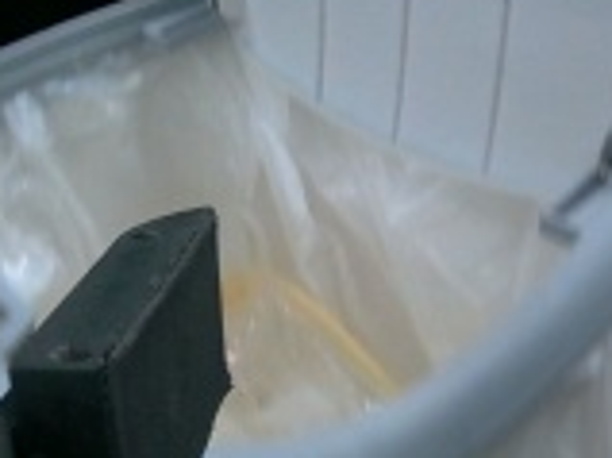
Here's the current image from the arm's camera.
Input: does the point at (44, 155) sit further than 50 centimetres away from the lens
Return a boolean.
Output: False
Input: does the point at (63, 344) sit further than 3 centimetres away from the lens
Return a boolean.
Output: True
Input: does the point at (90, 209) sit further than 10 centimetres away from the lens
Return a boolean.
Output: True
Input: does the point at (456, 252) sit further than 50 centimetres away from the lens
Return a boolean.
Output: False
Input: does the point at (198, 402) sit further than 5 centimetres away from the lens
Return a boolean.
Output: True
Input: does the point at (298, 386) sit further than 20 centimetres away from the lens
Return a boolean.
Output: True
